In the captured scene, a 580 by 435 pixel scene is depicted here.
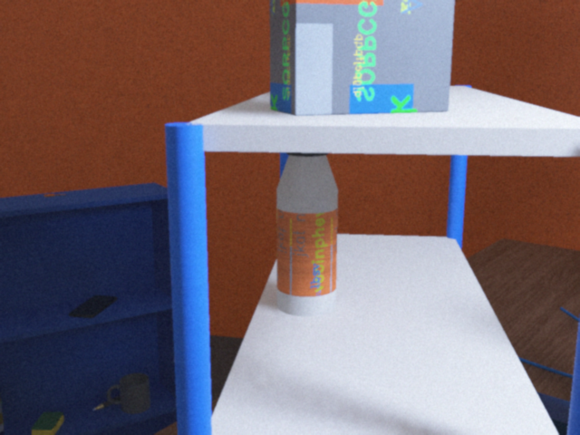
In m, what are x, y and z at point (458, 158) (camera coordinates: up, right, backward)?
(0.059, 0.168, -0.675)

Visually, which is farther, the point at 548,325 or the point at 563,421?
the point at 548,325

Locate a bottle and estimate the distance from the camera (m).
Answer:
(306, 236), 0.472 m

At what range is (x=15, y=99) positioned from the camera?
3.19m

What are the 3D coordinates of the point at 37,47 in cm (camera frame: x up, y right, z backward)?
(77.9, -115.8, -310.7)

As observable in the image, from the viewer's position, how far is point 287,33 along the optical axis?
12.64 inches

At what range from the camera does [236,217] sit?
3072mm

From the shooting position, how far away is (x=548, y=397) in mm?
663

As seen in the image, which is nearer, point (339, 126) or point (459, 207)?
point (339, 126)

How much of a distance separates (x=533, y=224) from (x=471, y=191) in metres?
0.28

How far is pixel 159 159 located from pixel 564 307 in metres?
2.38

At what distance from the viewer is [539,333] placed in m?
0.87

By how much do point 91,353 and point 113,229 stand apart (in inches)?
14.44

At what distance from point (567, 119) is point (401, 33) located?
87 mm

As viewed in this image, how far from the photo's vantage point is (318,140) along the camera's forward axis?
27.7 cm

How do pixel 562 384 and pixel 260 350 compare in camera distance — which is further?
pixel 562 384

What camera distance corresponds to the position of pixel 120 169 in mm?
3148

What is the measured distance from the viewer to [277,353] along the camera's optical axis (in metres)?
0.42
